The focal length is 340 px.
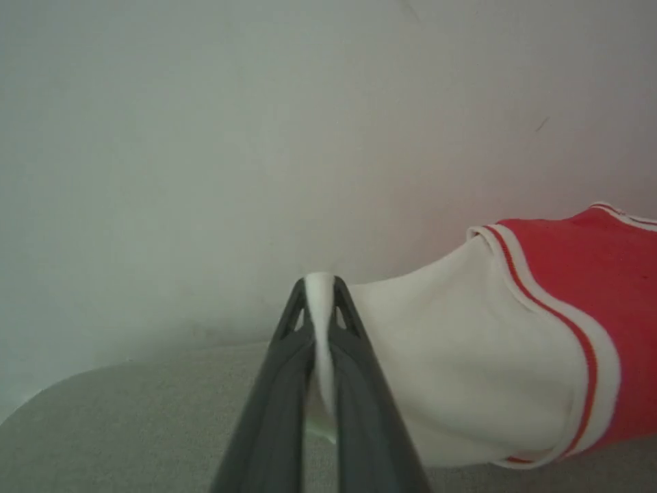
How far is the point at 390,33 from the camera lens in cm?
23.9

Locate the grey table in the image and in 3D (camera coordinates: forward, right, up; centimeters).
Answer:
[101, 411], at (27.9, -18.9, -13.8)

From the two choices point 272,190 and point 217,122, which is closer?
point 217,122

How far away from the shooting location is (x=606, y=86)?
254 millimetres

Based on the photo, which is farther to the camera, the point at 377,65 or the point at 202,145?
the point at 202,145

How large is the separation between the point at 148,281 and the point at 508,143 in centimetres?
40.5

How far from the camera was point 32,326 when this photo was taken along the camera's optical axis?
18.05 inches

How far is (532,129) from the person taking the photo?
278 mm

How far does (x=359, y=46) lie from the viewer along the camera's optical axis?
24.4 cm

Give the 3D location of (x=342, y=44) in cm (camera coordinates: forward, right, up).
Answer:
(24.3, 1.0, 14.9)

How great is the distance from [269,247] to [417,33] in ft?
0.78

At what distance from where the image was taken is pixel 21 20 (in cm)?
23.6

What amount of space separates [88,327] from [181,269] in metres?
0.19

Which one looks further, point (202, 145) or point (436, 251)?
point (436, 251)

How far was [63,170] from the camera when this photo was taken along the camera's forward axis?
311mm

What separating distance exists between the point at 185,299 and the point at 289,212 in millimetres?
188

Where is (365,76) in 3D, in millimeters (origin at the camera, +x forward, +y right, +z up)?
(256, 28, 131)

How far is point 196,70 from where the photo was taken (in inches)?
10.09
